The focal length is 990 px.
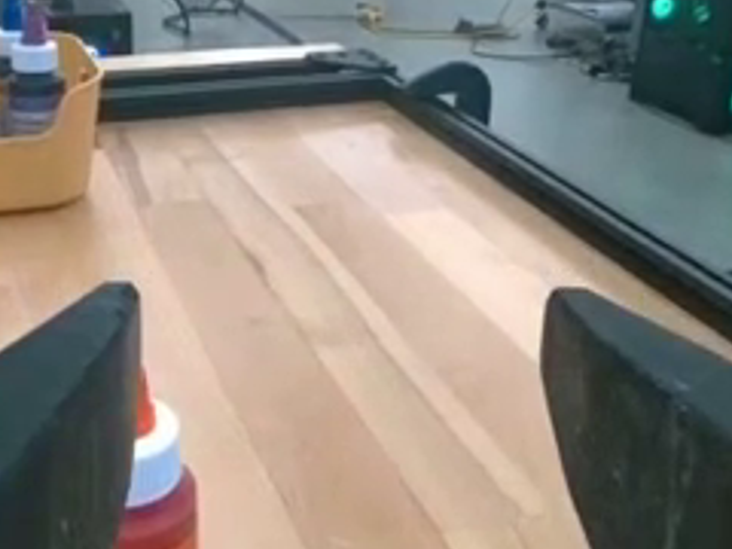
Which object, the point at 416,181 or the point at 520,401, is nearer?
the point at 520,401

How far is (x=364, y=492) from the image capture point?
0.374 m

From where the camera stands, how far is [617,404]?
0.092 meters

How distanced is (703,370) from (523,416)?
34.7 cm

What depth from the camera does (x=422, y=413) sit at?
42.4 cm

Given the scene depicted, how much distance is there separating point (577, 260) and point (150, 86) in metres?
0.379

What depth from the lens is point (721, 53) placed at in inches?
136.06

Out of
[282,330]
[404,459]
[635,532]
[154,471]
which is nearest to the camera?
[635,532]

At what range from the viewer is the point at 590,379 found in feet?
0.319

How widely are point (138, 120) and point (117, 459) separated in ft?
2.257

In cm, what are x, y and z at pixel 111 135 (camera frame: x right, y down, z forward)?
(-19.1, -10.3, 71.1)

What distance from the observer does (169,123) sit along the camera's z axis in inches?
29.46

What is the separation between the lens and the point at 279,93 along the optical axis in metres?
0.792

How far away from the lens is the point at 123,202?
23.72 inches

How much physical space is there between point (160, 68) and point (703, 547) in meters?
0.767

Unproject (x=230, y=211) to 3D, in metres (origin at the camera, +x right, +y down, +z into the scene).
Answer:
(-0.085, -0.039, 0.603)

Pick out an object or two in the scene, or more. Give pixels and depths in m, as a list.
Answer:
- orange bottle (147,547): 0.242 m

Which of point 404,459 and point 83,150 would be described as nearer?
point 404,459
